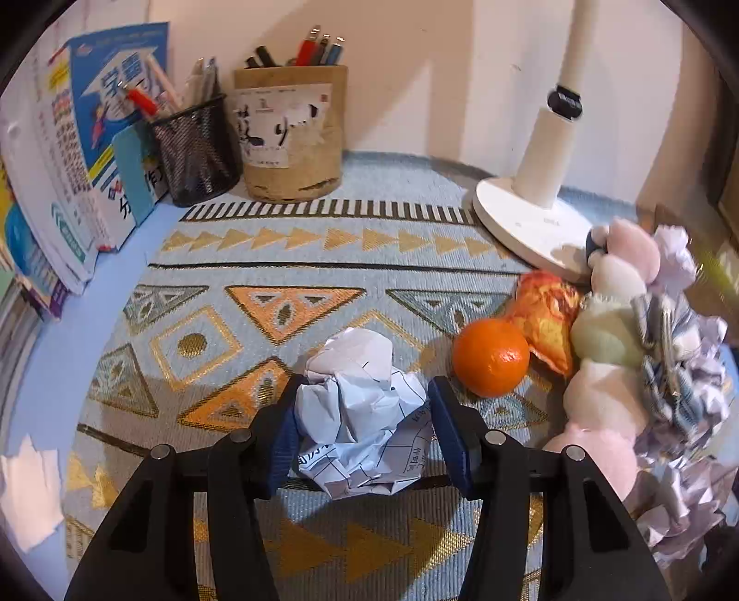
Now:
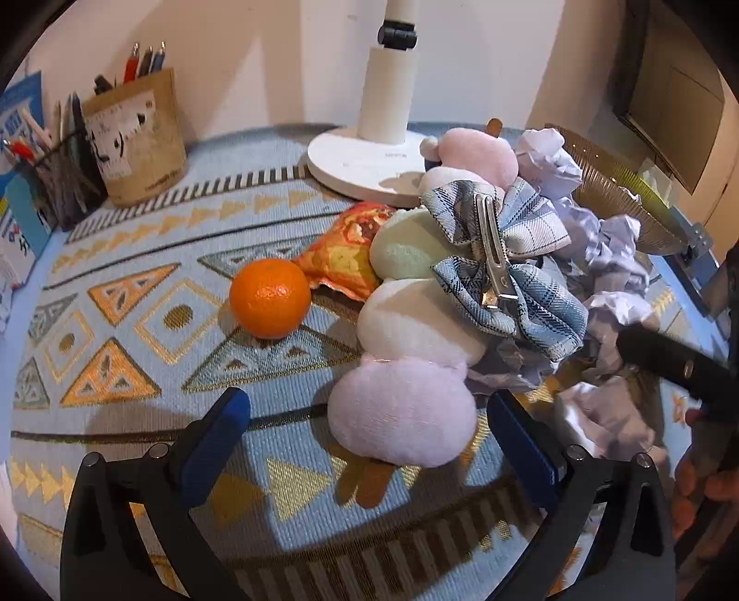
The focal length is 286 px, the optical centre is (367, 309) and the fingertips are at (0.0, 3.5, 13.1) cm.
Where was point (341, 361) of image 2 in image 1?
[535, 423]
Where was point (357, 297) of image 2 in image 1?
[556, 368]
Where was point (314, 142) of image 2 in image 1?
[479, 189]
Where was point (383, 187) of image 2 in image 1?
[554, 258]
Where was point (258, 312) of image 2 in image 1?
[494, 374]
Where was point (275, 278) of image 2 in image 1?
[511, 344]
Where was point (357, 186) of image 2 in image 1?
[532, 251]
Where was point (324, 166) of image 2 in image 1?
[500, 222]
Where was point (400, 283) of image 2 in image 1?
[604, 367]
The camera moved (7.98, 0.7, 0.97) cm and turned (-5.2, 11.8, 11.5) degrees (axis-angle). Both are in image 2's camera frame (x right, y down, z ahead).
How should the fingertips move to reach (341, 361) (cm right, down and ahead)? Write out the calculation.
Same point in image 1: (535, 423)
Lens distortion: too large to triangulate
Depth by eye ≈ 12.8 cm
Right of the camera = (x - centre x) × depth / focal length = (341 - 367) × 12.8 / 286 = -1.2 cm
Down from the camera = (y - centre y) × depth / focal length = (361 - 309) × 12.8 / 286 = 2.3 cm
From the fingertips = (right, down, depth) - fingertips = (-1.2, 2.3, 12.8) - (0.0, 3.5, 13.1) = (-1.2, -1.2, -0.3) cm
If I closed now, would that point be between the fingertips? maybe
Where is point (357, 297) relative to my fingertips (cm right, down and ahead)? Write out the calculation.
Same point in image 1: (556, 368)
Lens distortion: too large to triangulate
Depth by eye ≈ 13.4 cm
Right of the camera = (x - centre x) × depth / focal length = (357 - 367) × 13.4 / 286 = -0.5 cm
Down from the camera = (y - centre y) × depth / focal length = (297 - 309) × 13.4 / 286 = -0.6 cm
From the fingertips = (right, down, depth) - fingertips = (-0.5, -0.6, 13.4) - (0.0, 3.5, 13.1) = (-0.5, -4.1, 0.3) cm
If I closed now, would that point be between the fingertips? no
